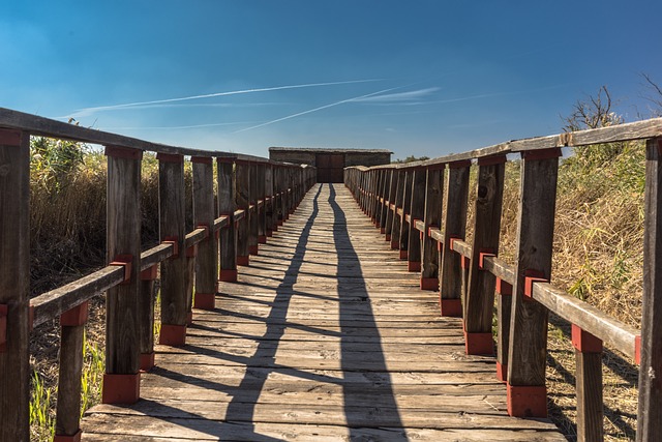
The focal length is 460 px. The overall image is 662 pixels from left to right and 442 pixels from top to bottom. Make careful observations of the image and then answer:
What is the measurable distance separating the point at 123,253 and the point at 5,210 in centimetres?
100

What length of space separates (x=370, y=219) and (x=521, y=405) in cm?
896

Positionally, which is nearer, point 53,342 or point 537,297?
point 537,297

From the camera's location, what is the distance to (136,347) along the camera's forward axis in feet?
8.54

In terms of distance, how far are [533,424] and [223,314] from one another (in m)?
2.62

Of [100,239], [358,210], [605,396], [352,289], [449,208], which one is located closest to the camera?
[605,396]

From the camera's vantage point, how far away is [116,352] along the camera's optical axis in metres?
2.58

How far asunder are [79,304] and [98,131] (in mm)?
781

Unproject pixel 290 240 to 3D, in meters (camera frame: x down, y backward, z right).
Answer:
(0.34, -8.10, -0.72)

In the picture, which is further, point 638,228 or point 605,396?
point 638,228

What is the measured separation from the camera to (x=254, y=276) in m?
5.42

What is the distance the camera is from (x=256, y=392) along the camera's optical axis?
270 cm

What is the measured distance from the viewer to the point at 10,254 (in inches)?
63.1

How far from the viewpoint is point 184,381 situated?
2.83m

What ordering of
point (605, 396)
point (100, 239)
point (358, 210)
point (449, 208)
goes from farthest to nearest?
1. point (358, 210)
2. point (100, 239)
3. point (449, 208)
4. point (605, 396)

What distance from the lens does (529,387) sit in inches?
98.3

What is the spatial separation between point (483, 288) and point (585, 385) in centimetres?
121

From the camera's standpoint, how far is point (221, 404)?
2570mm

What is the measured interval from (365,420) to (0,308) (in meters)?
1.73

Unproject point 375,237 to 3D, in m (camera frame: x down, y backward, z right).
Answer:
(0.31, -8.57, 0.83)

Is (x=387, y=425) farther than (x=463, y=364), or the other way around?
(x=463, y=364)

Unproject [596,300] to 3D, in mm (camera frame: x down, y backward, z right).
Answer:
(763, -4430, 2542)

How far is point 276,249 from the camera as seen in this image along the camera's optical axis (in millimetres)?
7164
